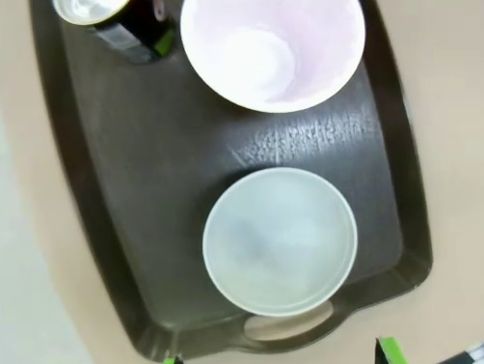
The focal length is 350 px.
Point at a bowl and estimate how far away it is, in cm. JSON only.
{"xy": [279, 241], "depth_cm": 28.4}
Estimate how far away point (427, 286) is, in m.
0.333
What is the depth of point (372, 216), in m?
0.307
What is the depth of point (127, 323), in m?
0.285
